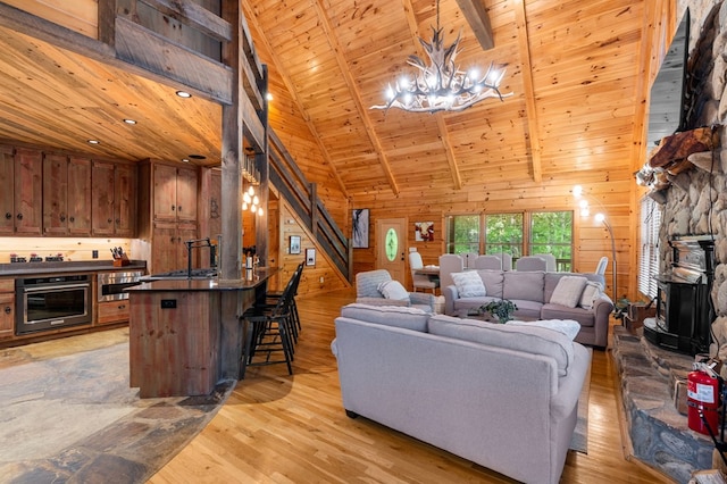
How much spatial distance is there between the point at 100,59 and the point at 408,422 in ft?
10.2

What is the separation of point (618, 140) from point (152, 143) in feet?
24.5

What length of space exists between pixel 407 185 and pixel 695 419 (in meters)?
7.66

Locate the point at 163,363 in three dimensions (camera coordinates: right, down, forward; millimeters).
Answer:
(-1681, 1014, 2922)

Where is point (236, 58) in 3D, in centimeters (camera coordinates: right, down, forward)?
(-119, -173, 328)

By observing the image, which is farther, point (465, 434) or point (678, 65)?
point (678, 65)

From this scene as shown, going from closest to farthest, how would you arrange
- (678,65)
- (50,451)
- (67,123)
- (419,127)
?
(50,451), (678,65), (67,123), (419,127)

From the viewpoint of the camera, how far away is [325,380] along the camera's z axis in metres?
3.33

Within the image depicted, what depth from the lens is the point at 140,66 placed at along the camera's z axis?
8.07 ft

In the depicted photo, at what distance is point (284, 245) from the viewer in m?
7.17

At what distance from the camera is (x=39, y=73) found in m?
2.65

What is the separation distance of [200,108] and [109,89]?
72 centimetres

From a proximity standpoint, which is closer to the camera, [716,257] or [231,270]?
[716,257]

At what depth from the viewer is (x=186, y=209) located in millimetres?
6023

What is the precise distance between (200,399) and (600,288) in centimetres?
477

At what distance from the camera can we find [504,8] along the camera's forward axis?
5168mm

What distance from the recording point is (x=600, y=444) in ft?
7.60

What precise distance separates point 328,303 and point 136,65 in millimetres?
5285

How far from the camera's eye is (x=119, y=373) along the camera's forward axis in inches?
136

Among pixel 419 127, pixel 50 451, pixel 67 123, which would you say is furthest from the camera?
pixel 419 127

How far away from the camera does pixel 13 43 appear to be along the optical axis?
2.26 meters

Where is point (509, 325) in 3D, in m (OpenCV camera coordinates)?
(0.83, 0.47, 1.98)
